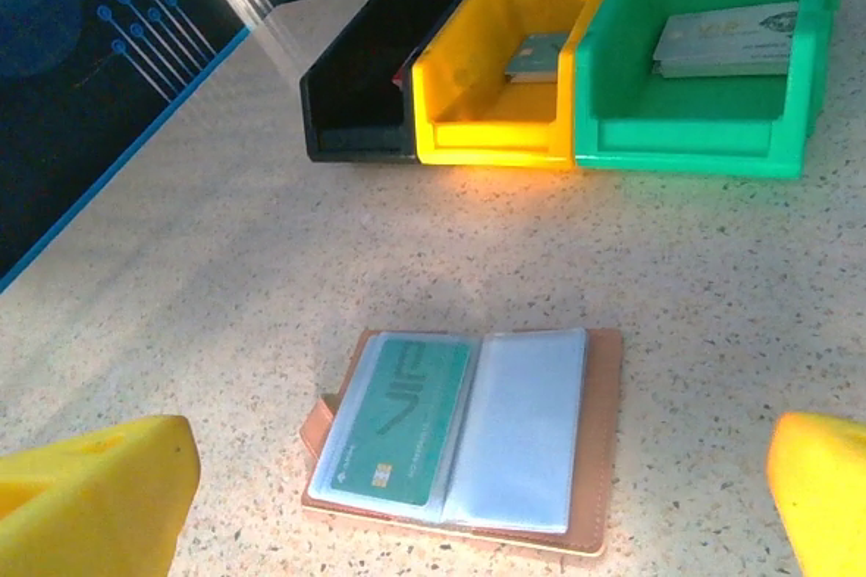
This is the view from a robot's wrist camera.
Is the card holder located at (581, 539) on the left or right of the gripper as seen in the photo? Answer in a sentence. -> To line up with the card holder located at (581, 539), the gripper must shift right.
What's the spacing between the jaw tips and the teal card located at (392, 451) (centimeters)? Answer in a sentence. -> Distance from the claw tips to the teal card located at (392, 451) is estimated at 21.0 cm.
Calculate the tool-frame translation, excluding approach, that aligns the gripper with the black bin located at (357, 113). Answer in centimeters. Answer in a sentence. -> In gripper coordinates, pointing the fingers straight at the black bin located at (357, 113) calls for a shift of 10.3 cm left and 5.8 cm down.
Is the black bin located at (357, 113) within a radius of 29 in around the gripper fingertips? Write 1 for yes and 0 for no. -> 1
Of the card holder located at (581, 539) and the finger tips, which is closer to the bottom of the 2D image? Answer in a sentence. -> The card holder located at (581, 539) is closer to the bottom edge than the finger tips.
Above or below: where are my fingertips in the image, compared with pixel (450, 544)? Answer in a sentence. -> In the image, the fingertips are above pixel (450, 544).
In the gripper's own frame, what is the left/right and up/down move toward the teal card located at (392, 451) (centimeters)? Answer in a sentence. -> To line the gripper up with the teal card located at (392, 451) in its own frame, it should move 4.1 cm left and 15.2 cm down.
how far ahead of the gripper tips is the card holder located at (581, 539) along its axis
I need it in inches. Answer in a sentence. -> For the fingertips to be even with the card holder located at (581, 539), the arm must advance 3.3 in.
